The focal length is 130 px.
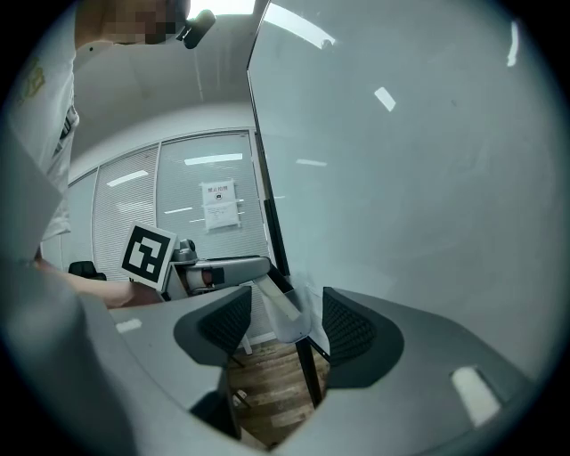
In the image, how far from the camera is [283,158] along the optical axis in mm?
212

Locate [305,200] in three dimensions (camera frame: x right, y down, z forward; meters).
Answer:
(0.028, -0.033, 0.177)

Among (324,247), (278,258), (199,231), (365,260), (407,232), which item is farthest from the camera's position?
(199,231)

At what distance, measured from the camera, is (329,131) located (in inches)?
4.50

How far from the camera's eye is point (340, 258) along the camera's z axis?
0.441 ft

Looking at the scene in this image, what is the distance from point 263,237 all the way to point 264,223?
131 millimetres

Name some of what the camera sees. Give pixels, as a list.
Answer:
- clear whiteboard box (300, 316)

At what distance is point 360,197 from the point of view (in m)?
0.102

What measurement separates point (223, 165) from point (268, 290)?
4.702 ft

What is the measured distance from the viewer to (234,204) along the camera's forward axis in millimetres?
1236

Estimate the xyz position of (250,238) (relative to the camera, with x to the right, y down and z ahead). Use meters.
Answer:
(-0.326, 0.122, 1.249)

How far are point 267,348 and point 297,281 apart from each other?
1.324 meters

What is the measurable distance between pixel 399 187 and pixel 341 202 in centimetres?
5.5

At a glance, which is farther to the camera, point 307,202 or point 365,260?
point 307,202

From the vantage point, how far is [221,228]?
1.180 m

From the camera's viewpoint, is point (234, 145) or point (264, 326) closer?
point (264, 326)

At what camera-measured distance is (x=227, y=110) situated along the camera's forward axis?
132.3 cm

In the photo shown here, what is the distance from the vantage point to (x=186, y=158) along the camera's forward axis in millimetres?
1145
